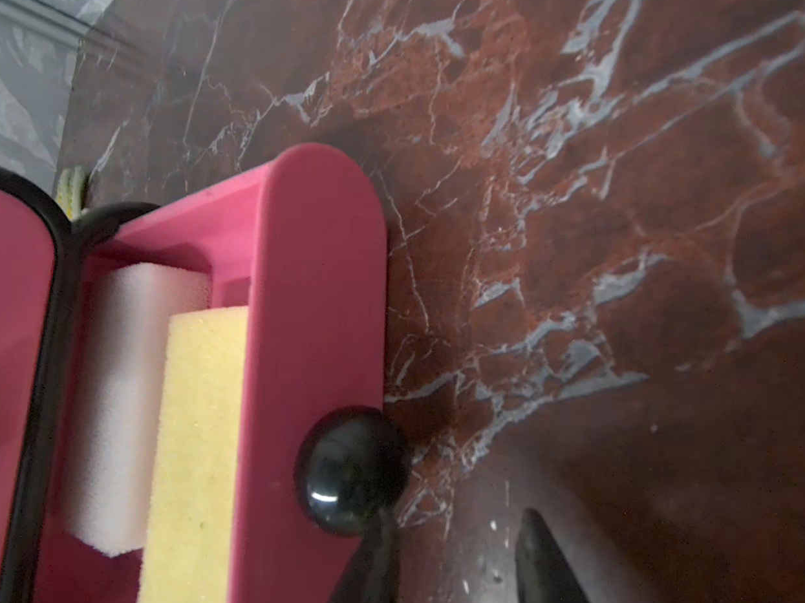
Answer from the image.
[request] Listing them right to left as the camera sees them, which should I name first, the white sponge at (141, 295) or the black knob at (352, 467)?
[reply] the black knob
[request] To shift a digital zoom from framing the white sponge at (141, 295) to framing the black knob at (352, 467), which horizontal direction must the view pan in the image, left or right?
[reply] right
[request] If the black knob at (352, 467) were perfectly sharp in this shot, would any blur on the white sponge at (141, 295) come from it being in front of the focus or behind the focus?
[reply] behind the focus
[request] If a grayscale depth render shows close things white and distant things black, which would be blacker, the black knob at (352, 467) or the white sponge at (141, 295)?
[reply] the white sponge
